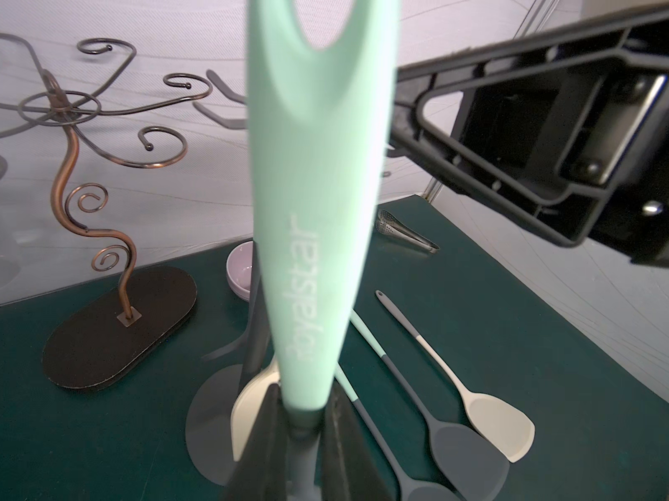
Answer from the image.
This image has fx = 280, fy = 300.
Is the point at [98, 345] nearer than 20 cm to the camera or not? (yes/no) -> No
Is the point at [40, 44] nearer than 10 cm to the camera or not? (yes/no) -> No
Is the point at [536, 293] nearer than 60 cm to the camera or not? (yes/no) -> No
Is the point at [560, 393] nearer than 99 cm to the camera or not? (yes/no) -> Yes
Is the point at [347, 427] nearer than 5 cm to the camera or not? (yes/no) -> No
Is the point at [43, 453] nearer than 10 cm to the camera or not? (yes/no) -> No
